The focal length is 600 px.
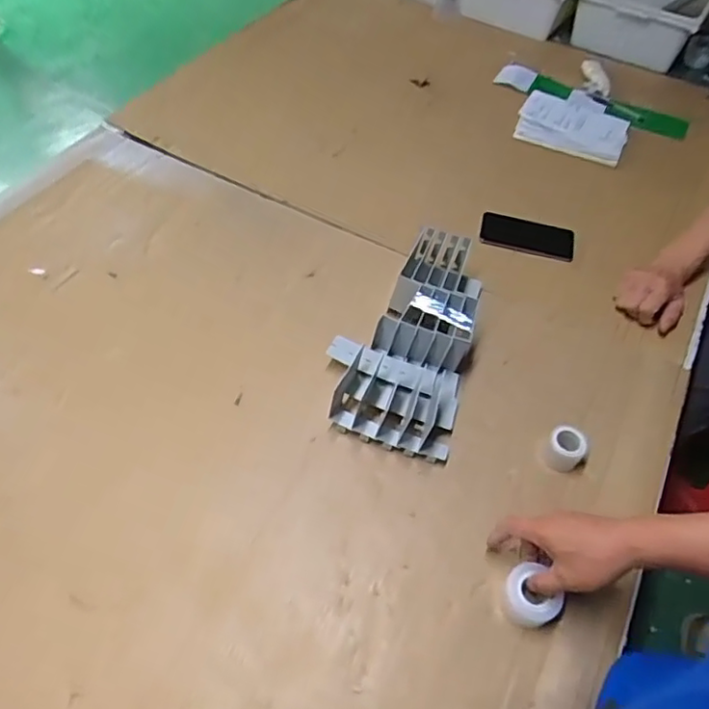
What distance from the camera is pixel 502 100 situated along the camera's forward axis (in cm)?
130.6

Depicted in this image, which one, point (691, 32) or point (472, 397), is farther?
point (691, 32)

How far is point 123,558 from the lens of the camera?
0.669 meters

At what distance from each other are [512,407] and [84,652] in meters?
0.592

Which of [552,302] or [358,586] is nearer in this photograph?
[358,586]

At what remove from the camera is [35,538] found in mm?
682

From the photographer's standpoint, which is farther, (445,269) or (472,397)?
(445,269)

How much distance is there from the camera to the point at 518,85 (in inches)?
51.36

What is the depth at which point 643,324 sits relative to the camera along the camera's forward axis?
89.3 cm

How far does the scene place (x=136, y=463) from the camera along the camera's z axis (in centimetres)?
75.3

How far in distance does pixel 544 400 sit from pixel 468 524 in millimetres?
243

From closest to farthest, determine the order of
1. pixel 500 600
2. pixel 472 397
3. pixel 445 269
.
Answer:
pixel 500 600, pixel 472 397, pixel 445 269

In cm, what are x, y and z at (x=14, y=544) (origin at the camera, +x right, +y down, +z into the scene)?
(-38.2, 21.4, 67.2)

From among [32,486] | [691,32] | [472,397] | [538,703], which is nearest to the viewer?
[538,703]

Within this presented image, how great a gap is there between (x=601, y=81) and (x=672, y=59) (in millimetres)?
239

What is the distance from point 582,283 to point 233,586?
2.272ft

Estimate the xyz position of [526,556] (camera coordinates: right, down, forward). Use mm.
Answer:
(192, 225, 669)

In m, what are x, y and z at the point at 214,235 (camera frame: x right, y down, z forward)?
(-0.228, -0.193, 0.973)

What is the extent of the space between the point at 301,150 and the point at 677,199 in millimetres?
897

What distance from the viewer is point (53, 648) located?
60.7 centimetres

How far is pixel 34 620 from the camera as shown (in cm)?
62.3

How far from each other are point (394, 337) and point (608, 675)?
44.9 centimetres

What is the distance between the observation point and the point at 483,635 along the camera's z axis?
0.639 meters
